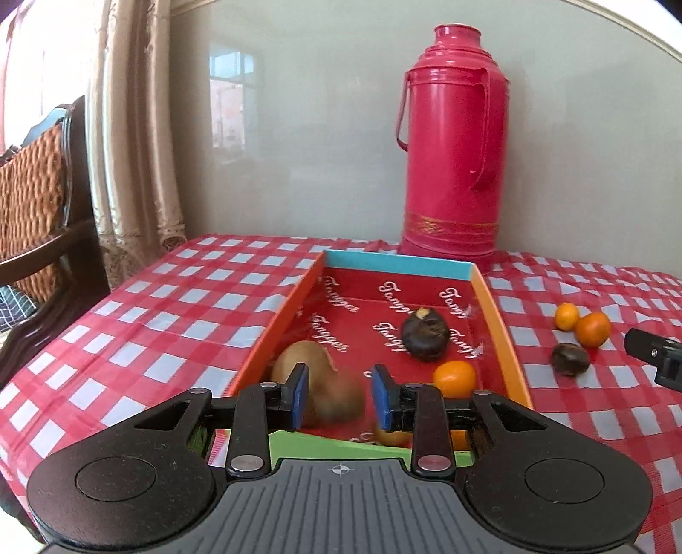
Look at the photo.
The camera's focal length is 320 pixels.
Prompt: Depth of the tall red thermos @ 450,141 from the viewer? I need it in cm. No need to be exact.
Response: Estimated at 35 cm.

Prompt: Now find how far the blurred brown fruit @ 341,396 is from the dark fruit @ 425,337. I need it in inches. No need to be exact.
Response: It comes to 4 in.

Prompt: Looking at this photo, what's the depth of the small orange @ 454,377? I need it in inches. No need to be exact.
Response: I'd estimate 8 in.

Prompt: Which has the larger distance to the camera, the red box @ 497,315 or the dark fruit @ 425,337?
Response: The dark fruit is the farther one.

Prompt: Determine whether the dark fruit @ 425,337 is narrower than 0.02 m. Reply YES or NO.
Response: NO

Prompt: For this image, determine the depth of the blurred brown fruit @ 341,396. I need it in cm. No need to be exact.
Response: The depth is 19 cm.

